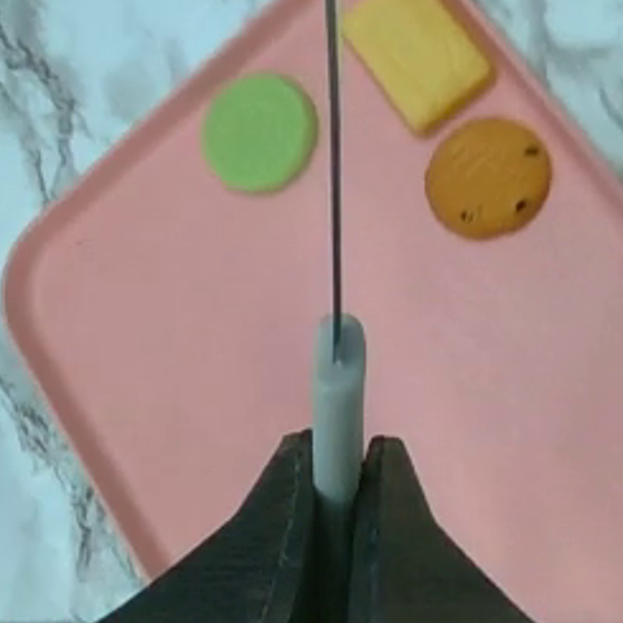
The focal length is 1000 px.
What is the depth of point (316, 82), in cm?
37.2
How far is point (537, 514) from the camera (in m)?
0.333
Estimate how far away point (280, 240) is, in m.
0.372
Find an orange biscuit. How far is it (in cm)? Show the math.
Pixel: (489, 176)
Opposite edges: (443, 225), (533, 135)
Apparent size = √((533 − 443)² + (225 − 135)²) = 127 px
True size ≈ 4.3 cm
Depth = focal length × true size / apparent size = 1000 × 4.3 / 127 = 33.9 cm
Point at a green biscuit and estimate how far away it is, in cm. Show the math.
Pixel: (263, 118)
Opposite edges: (260, 75), (260, 191)
Apparent size = 191 − 75 = 116 px
True size ≈ 4.4 cm
Depth = focal length × true size / apparent size = 1000 × 4.4 / 116 = 37.9 cm
